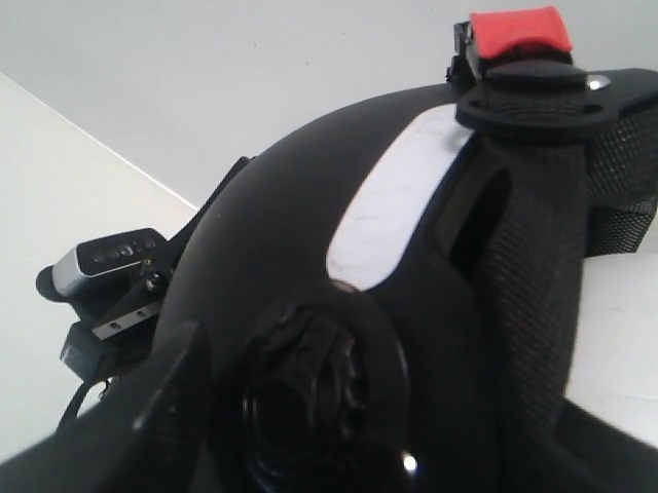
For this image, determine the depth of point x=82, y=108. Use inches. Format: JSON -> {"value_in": 28.2}
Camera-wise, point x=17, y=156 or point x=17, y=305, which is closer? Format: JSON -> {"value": "point x=17, y=305"}
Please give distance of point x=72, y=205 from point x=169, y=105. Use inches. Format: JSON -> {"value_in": 7.0}
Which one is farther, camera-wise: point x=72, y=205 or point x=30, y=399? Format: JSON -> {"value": "point x=72, y=205"}
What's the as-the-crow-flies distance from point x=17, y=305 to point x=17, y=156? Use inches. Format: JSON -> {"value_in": 8.1}
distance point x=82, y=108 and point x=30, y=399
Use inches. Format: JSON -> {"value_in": 15.5}
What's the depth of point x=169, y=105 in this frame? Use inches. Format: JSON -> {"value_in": 26.0}
